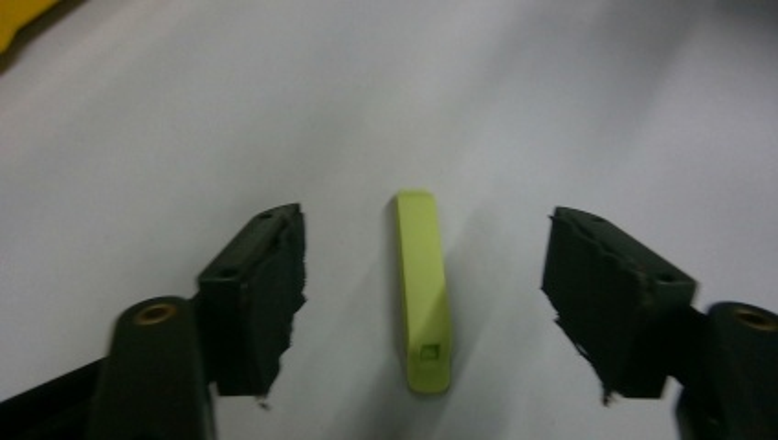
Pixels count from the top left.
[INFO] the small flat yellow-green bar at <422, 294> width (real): 0.5 in
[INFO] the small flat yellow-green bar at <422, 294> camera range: 4.8 in
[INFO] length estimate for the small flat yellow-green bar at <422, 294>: 2.6 in
